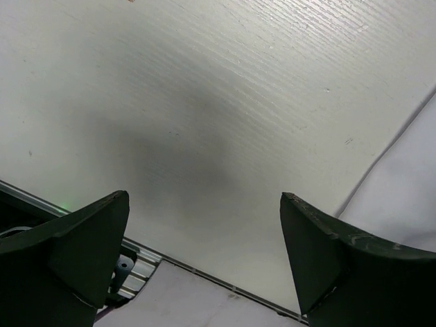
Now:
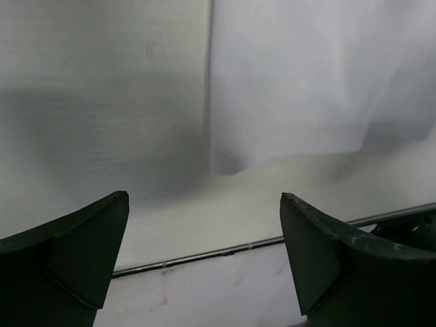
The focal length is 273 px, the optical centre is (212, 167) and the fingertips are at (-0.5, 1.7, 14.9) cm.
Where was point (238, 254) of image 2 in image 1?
[288, 319]
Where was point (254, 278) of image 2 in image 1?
out of view
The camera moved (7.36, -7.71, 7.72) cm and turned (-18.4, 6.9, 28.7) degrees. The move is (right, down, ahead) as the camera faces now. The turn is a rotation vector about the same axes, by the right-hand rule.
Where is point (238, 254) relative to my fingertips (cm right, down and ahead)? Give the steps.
Same point in image 1: (288, 319)
Lens distortion: small
With the camera's turn undone = (288, 319) rotated by (18.4, -6.9, -28.7) degrees = (285, 180)
Parallax in y = 180 − 254 = -74 px
Pixels from centre = 180 − 167 = 13 px
Depth = (focal length × move down − pixels from centre × move ahead) / parallax = (273 × (-7.71) − 13 × 7.72) / (-74) = (-2104.83 − 100.36) / (-74) = -2205.19 / (-74) = 29.8 cm
Right of the camera = (x − centre x) × depth / focal length = (238 − 212) × 29.8 / 273 = 2.8 cm
Down from the camera = (y − centre y) × depth / focal length = (254 − 167) × 29.8 / 273 = 9.5 cm
From the fingertips = (right, down, depth) − fingertips = (2.8, 9.5, 29.8) − (-0.5, 1.7, 14.9) = (3.3, 7.8, 14.9) cm
Between the fingers? no
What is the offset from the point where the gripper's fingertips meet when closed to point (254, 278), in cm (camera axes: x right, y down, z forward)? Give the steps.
Same point in image 1: out of view, so can't triangulate
Estimated depth ≈ 36.4 cm
Right of the camera = (x − centre x) × depth / focal length = (254 − 212) × 36.4 / 273 = 5.6 cm
Down from the camera = (y − centre y) × depth / focal length = (278 − 167) × 36.4 / 273 = 14.8 cm
From the fingertips = (right, down, depth) − fingertips = (5.6, 14.8, 36.4) − (-0.5, 1.7, 14.9) = (6.1, 13.1, 21.5) cm
Between the fingers? no
